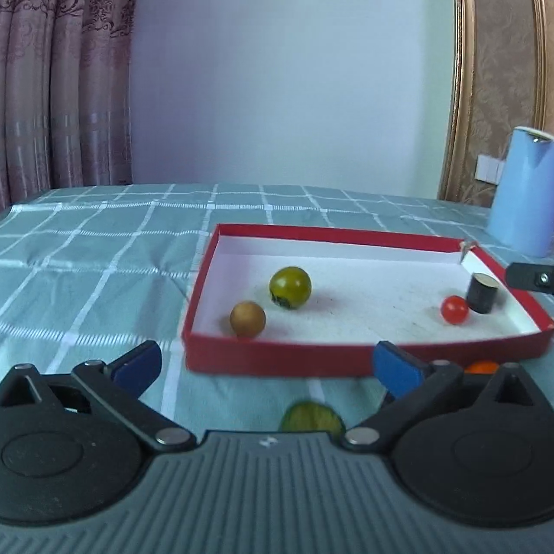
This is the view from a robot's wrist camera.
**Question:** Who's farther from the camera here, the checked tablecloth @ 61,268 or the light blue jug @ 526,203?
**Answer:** the light blue jug

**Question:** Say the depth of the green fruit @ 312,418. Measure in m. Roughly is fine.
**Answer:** 0.15 m

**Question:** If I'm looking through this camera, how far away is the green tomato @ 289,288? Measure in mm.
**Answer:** 258 mm

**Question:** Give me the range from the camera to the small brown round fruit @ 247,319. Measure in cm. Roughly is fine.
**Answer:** 23 cm

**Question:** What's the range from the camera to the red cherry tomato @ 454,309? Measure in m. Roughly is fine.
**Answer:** 0.26 m

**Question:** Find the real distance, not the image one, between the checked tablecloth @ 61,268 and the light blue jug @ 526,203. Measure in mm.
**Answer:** 728 mm

